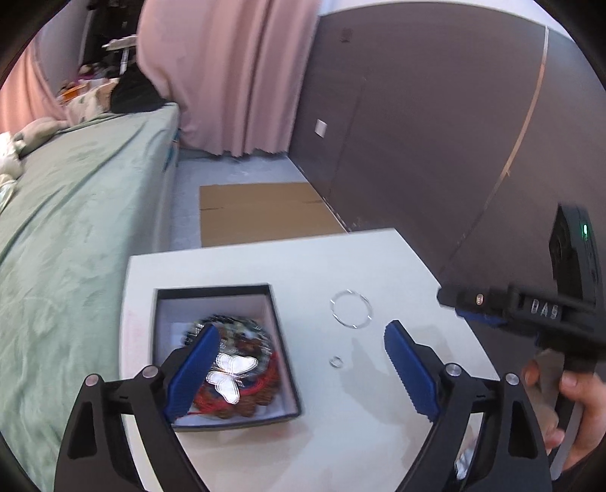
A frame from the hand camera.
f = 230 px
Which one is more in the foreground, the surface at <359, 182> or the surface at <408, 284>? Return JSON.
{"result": "surface at <408, 284>"}

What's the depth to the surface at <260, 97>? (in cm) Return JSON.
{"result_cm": 121.7}

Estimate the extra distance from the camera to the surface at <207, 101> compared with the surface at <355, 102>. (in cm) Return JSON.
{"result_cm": 23.0}

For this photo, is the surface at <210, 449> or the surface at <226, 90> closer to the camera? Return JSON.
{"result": "surface at <210, 449>"}

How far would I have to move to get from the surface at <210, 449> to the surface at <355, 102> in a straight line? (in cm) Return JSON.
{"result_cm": 123.8}

